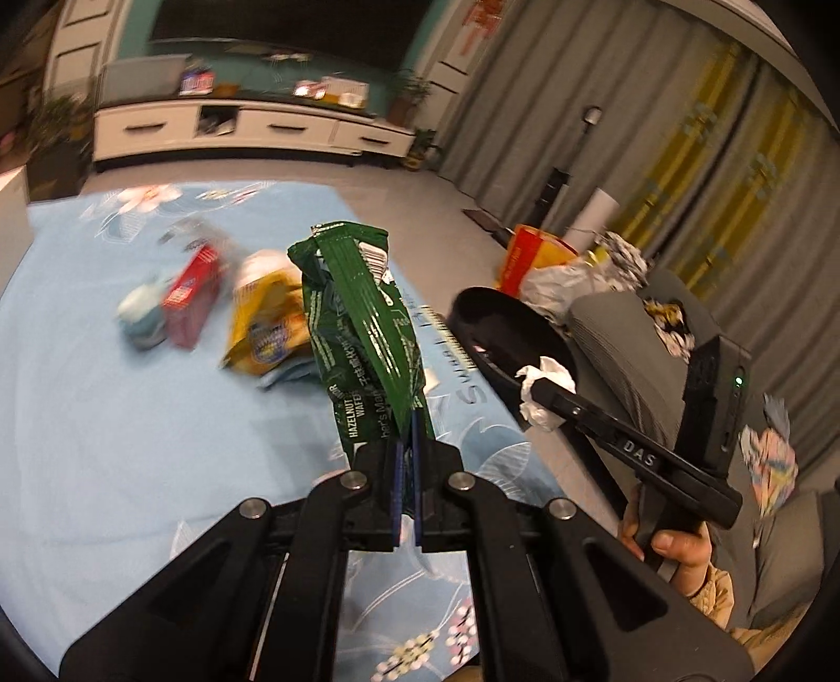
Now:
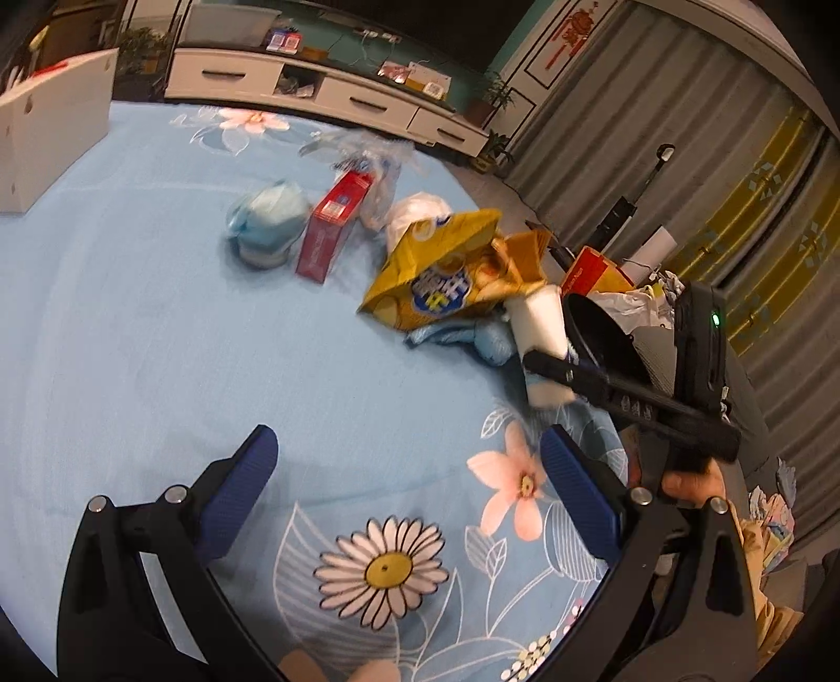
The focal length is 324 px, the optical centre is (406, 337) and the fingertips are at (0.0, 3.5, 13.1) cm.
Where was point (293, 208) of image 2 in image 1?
[150, 303]
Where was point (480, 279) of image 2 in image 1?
[293, 327]
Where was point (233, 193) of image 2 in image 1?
[129, 283]
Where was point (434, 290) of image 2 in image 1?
[264, 343]
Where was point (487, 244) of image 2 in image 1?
[288, 298]
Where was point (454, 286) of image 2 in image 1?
[278, 336]
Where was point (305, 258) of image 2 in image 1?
[174, 334]
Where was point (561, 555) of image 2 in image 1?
[434, 560]
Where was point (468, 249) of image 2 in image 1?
[274, 306]
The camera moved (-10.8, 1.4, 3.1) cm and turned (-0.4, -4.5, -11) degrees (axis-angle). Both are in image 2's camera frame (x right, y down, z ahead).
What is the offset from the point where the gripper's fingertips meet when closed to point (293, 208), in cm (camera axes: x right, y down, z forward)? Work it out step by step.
In image 1: (150, 303)
Lens distortion: too large to triangulate
Estimated depth: about 17.9 cm
Right of the camera: about -7.0 cm
Down from the camera: about -8.0 cm
Offset = (right, down, depth) - fingertips = (-7.0, -8.0, 17.9) - (0.0, 3.5, 13.1) = (-7.0, -11.5, 4.8) cm
Between the fingers? no
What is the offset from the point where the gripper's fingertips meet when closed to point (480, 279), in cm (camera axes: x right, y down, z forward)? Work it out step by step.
In image 1: (293, 327)
Lens distortion: small
With the camera's turn undone = (293, 327) rotated by (0.4, 4.5, 11) degrees = (325, 307)
Shift in x = 325 - 480 = -155 px
Pixels from centre = 325 - 406 = -81 px
Depth = (focal length * move right - pixels from centre * move ahead) / shift = (324 * (-10.8) - (-81) * 3.1) / (-155) = (-3499.2 - (-251.1)) / (-155) = -3248.1 / (-155) = 21.0 cm
Right of the camera: about 4.9 cm
Down from the camera: about -3.9 cm
Offset = (right, down, depth) - fingertips = (4.9, -3.9, 21.0) - (0.0, 3.5, 13.1) = (4.9, -7.4, 7.9) cm
Between the fingers? no
